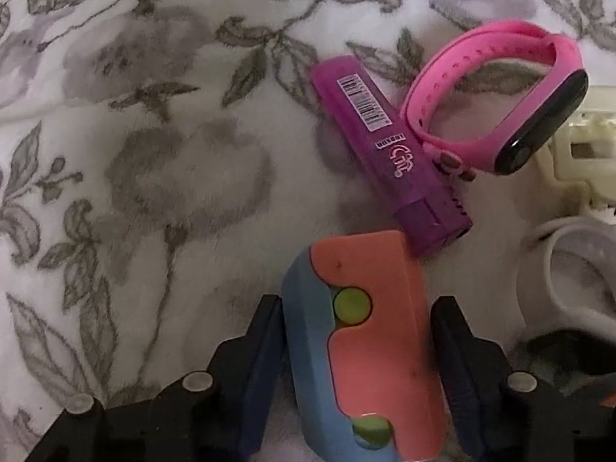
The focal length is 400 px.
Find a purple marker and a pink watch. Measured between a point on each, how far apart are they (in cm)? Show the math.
Purple marker: at (405, 177), depth ≈ 12.4 cm
Pink watch: at (500, 151), depth ≈ 11.2 cm
Gap across the image ≈ 2.8 cm
Depth gap = 12.4 - 11.2 = 1.2 cm
Straight-line distance = √(gap across the image² + depth gap²) = √(2.8² + 1.2²) = 3.0 cm
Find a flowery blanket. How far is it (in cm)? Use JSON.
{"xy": [88, 148], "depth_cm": 13.9}
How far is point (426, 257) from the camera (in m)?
0.134
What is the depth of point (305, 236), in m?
0.134
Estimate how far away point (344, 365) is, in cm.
10.3
